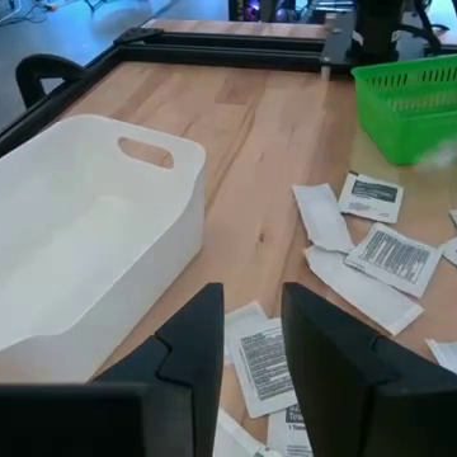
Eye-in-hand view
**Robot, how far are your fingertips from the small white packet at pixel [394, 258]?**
About 24.1 cm.

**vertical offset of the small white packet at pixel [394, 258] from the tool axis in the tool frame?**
7.1 cm down.

